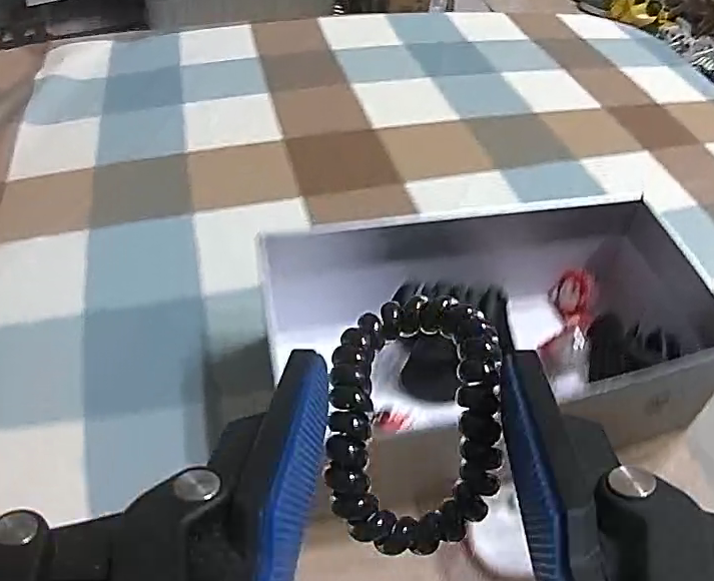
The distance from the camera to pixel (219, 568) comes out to 0.072m.
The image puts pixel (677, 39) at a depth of 1.362m.
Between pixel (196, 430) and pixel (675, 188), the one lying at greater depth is pixel (675, 188).
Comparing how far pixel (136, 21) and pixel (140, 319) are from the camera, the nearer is pixel (140, 319).
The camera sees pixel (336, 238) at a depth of 0.251m.
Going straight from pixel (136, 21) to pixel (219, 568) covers 1.738m.
